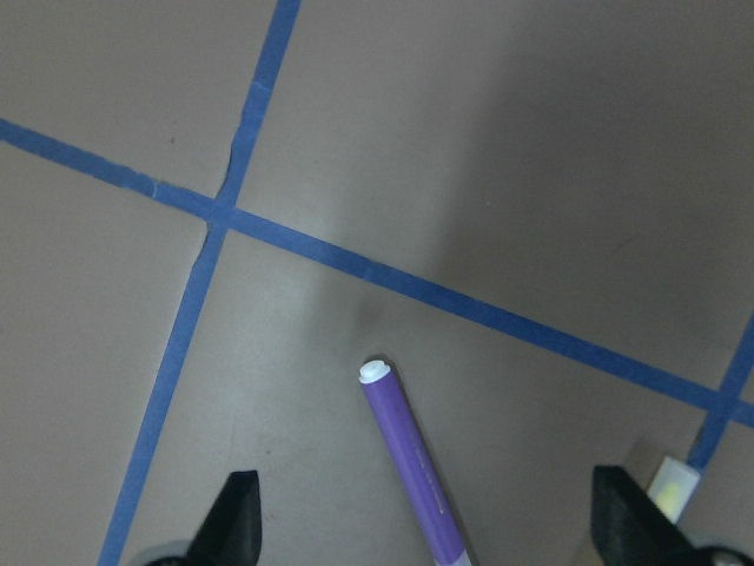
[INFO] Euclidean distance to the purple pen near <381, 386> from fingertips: 8.2 centimetres
